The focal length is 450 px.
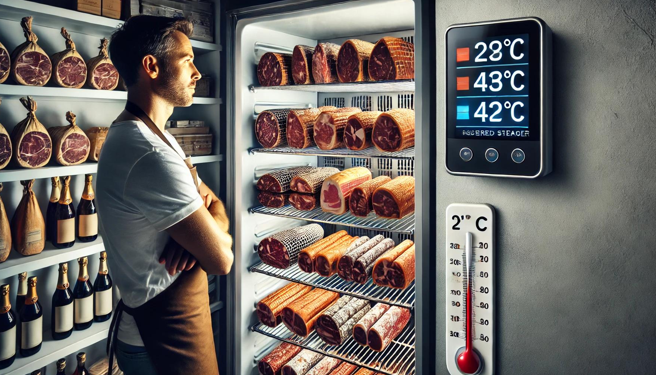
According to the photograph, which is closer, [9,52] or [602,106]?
[602,106]

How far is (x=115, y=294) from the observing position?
218 cm

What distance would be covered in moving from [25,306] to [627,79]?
2.25 metres

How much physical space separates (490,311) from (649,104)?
74cm

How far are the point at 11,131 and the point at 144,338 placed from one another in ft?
3.31

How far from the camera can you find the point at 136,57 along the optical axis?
1.54 meters

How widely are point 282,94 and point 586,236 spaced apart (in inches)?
64.3

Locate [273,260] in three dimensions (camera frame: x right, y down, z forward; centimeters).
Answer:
(-26, 35, 215)

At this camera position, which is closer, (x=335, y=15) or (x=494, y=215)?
(x=494, y=215)

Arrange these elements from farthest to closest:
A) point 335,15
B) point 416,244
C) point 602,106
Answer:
1. point 335,15
2. point 416,244
3. point 602,106

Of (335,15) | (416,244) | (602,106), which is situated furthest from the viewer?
(335,15)

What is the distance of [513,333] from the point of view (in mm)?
1419

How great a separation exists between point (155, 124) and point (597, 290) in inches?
59.8

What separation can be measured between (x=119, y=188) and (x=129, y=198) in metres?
0.06

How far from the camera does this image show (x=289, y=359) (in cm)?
216

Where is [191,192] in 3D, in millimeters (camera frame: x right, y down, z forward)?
(-437, 15, 1449)

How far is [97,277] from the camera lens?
2.04 meters

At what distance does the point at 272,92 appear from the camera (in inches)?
92.2

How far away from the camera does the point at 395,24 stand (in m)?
2.08

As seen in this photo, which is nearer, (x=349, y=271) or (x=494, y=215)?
(x=494, y=215)

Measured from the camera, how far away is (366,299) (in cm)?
188

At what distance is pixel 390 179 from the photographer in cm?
216

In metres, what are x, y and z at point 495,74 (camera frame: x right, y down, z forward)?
(0.49, -0.33, 1.31)
